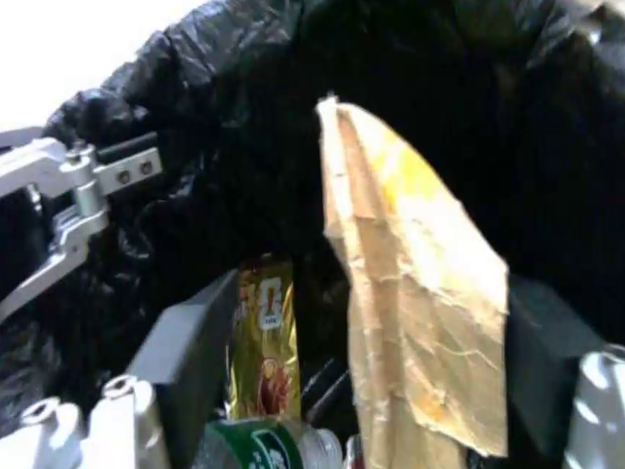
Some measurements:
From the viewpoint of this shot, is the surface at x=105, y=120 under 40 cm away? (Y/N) Y
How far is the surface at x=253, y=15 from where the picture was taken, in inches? approx. 7.5 in
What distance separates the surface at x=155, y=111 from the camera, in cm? approx. 19.5 cm
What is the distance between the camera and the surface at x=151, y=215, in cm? approx. 21.9 cm
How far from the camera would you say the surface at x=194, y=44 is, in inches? approx. 7.5 in
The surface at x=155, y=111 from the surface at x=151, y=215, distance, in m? approx. 0.049 m
